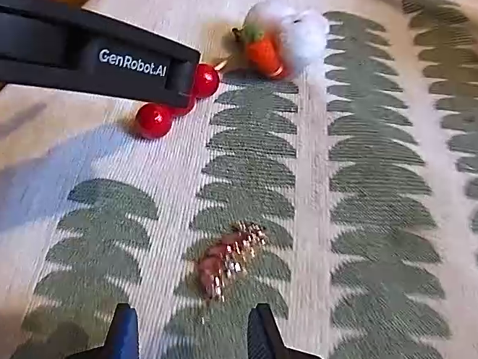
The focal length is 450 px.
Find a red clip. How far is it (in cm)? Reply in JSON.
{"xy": [155, 119], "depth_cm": 22.6}
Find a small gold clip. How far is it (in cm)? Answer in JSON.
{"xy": [231, 257], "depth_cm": 18.3}
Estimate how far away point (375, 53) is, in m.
0.253
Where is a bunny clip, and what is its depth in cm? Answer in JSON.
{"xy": [282, 38], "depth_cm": 22.4}
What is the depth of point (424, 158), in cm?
19.1
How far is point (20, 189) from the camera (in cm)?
22.4
